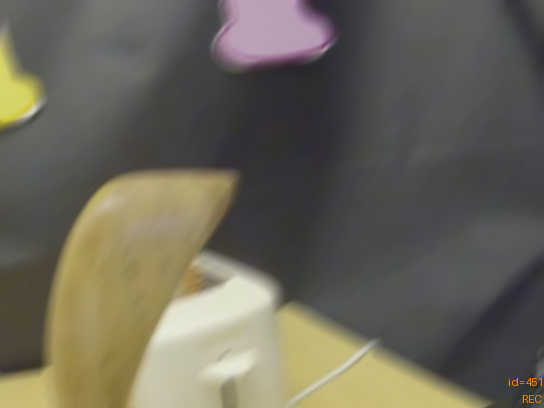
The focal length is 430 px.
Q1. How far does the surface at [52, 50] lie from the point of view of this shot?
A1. 15.7 inches.

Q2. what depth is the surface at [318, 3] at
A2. 19.4 inches.

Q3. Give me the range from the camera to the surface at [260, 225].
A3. 20.1 inches.

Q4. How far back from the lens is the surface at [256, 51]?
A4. 18.3 inches.

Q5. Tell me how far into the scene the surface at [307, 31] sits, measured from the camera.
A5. 19.0 inches.

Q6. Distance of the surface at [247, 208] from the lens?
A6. 19.6 inches.

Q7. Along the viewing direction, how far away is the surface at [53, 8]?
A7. 15.7 inches.

